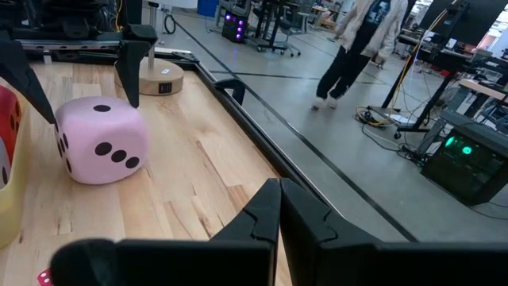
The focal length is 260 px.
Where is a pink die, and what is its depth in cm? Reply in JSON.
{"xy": [101, 130], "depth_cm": 26.3}
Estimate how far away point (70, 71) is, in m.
0.516
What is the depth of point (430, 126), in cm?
320.6
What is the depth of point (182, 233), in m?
0.277
